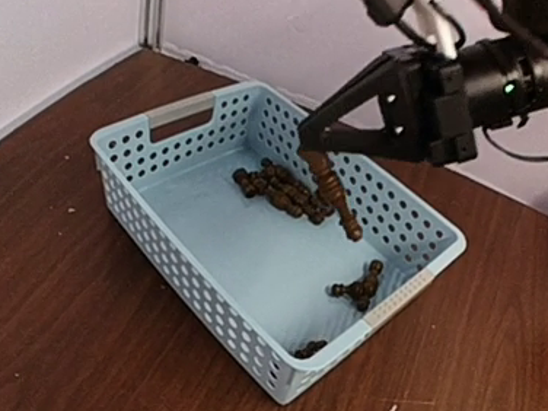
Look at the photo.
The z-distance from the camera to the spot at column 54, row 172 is 0.509 metres.
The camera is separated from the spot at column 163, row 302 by 0.413 metres.
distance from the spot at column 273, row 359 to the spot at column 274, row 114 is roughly 0.298 metres
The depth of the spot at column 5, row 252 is 0.424 metres.
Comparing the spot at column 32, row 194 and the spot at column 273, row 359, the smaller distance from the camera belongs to the spot at column 273, row 359.
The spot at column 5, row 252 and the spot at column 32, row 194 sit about 0.081 metres from each other.
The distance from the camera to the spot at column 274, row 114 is 0.536 metres.
